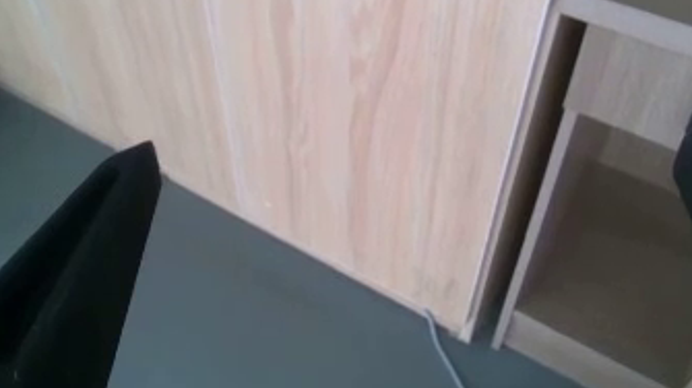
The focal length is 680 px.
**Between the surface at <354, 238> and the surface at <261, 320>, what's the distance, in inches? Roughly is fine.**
9

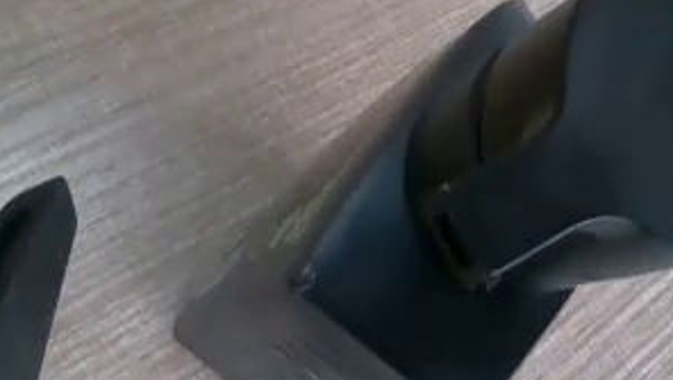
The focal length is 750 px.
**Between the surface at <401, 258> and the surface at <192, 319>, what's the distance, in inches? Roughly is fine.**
3

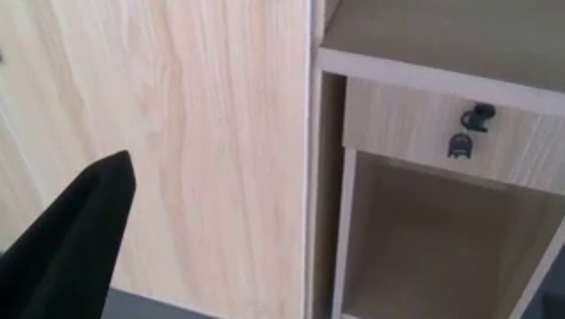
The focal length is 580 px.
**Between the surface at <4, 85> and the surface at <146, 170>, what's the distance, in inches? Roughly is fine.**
8

